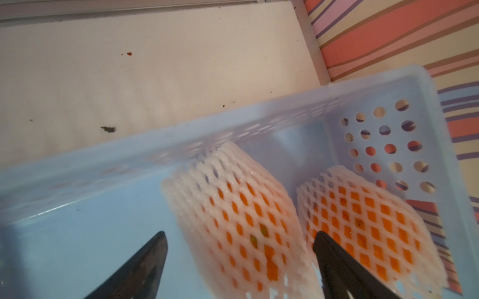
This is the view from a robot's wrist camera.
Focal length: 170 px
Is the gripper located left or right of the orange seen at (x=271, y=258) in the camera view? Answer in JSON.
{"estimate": "left"}
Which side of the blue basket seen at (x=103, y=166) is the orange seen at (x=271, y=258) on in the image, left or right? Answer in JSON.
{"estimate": "right"}
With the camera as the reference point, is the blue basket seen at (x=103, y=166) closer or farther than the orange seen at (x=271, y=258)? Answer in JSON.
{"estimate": "closer"}
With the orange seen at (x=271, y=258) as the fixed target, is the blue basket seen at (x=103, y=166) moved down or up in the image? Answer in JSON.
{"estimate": "down"}
